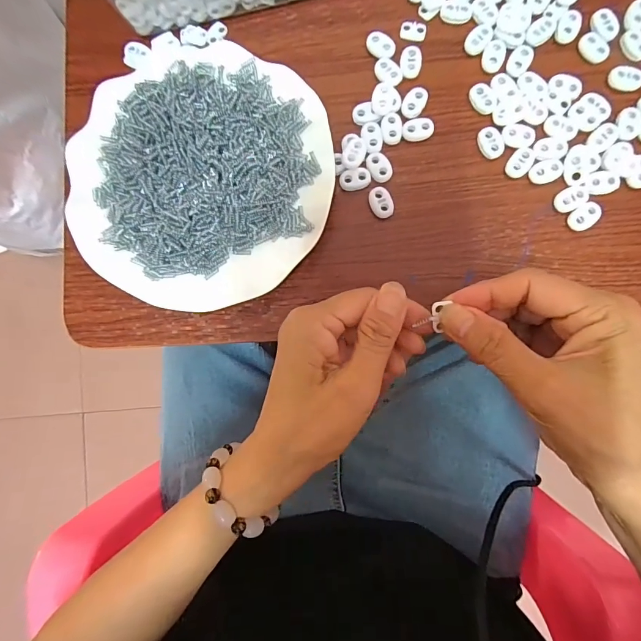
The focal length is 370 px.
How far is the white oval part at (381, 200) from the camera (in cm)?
27.1
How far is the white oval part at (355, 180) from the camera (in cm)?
27.3
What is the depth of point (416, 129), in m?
0.270
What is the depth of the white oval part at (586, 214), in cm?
26.1
